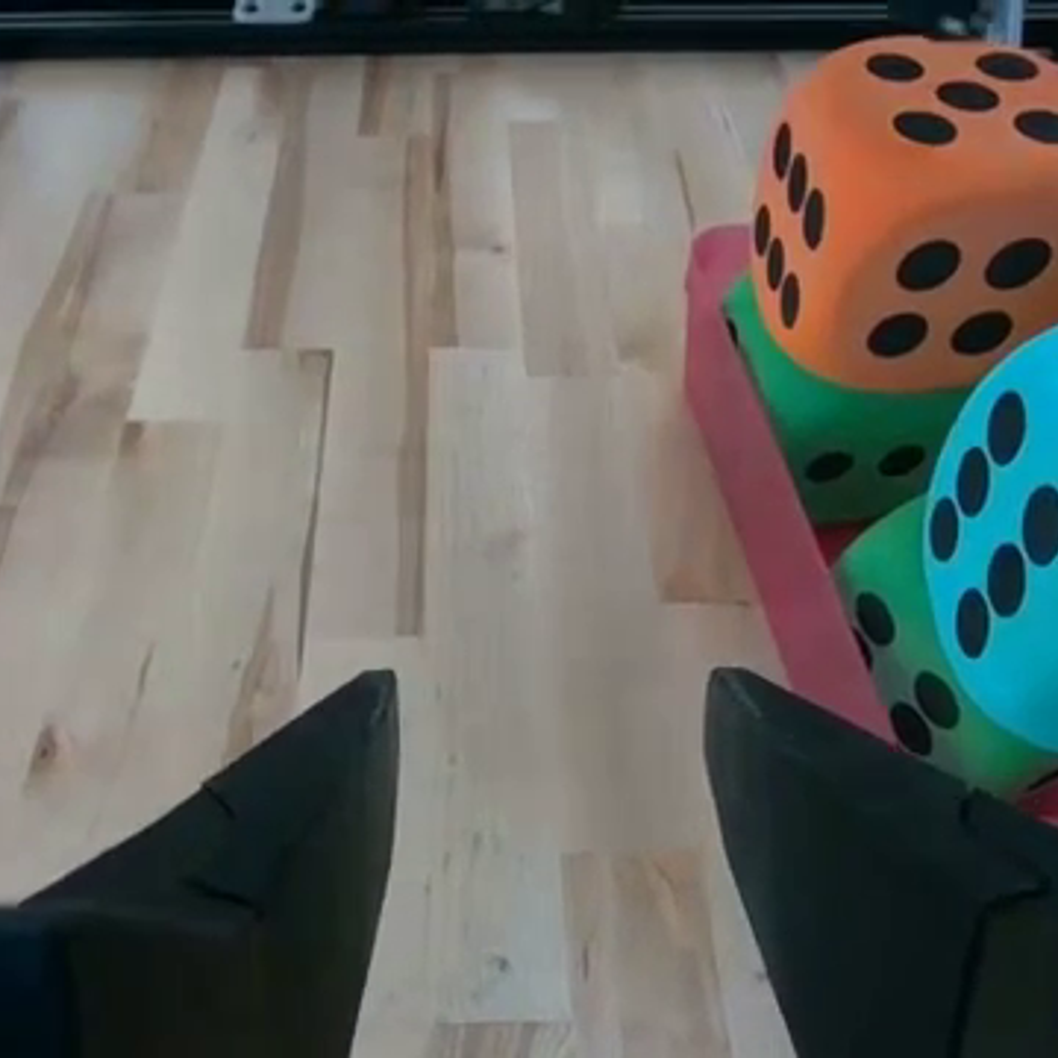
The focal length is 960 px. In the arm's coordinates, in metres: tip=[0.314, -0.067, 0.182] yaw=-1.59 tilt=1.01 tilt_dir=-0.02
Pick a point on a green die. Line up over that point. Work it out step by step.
Green die: at (950, 736)
Where the gripper would land: (507, 1038)
Offset right in the image: about 0.123 m
Offset up in the image: about 0.065 m
Image right, in the arm's axes = (cos(yaw), sin(yaw)) = (cos(-1.59), sin(-1.59)) = (-0.019, -1.000)
Image up, in the arm's axes = (-sin(yaw), cos(yaw)) = (1.000, -0.019)
Move = offset right * image right + offset up * image up = 0.123 * (-0.019, -1.000) + 0.065 * (1.000, -0.019) = (0.063, -0.124) m
New position = tip + move = (0.314, -0.067) + (0.063, -0.124) = (0.377, -0.191) m
Distance to move = sqrt(0.063^2 + (-0.124)^2) = 0.139 m
Lined up before the move (within 0.02 m)? 0.139 >= 0.02, so no
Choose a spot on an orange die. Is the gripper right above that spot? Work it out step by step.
Orange die: at (938, 171)
Where the gripper would land: (507, 1038)
Offset right in the image: about 0.112 m
Offset up in the image: about 0.175 m
Image right, in the arm's axes = (cos(yaw), sin(yaw)) = (cos(-1.59), sin(-1.59)) = (-0.019, -1.000)
Image up, in the arm's axes = (-sin(yaw), cos(yaw)) = (1.000, -0.019)
Move = offset right * image right + offset up * image up = 0.112 * (-0.019, -1.000) + 0.175 * (1.000, -0.019) = (0.173, -0.115) m
New position = tip + move = (0.314, -0.067) + (0.173, -0.115) = (0.487, -0.182) m
Distance to move = sqrt(0.173^2 + (-0.115)^2) = 0.208 m
Lined up (within 0.02 m)? 0.208 >= 0.02, so no
